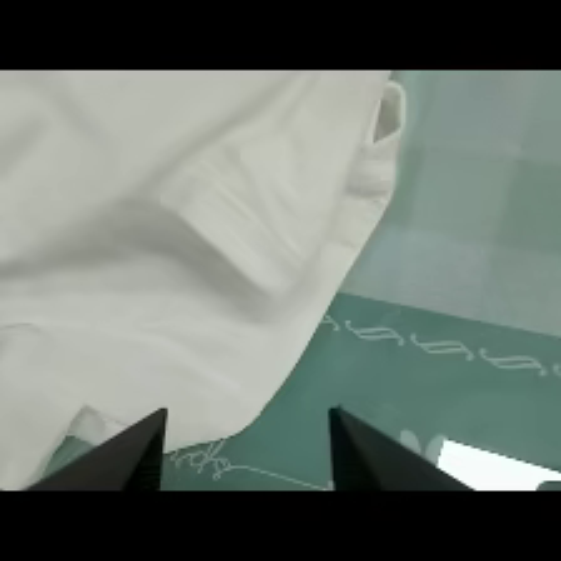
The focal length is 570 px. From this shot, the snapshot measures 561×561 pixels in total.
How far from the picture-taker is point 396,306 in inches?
12.34

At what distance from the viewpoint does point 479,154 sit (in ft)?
0.884

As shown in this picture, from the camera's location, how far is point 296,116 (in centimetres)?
29.1

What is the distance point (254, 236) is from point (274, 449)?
0.145 m

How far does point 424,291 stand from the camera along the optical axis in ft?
1.001

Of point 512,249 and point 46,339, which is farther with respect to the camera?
point 46,339

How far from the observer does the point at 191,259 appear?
1.119 feet

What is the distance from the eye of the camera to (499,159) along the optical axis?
26.8 centimetres

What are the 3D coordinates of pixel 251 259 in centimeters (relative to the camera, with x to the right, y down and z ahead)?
(0.5, -3.0, 32.5)

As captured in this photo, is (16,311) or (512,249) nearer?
(512,249)

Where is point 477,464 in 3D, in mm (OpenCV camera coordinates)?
(135, 88, 332)

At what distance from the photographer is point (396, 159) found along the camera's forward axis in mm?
283

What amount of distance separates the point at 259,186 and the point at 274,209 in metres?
0.015

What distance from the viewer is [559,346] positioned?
29.4 cm

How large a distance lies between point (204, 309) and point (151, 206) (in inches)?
2.80

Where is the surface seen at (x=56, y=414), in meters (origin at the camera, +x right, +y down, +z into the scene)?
(-0.136, 0.075, 0.418)

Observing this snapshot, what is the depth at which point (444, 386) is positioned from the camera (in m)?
0.322

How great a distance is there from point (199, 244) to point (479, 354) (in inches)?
6.53

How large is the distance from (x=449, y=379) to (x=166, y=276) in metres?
0.177

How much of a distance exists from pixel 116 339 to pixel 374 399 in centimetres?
17.4
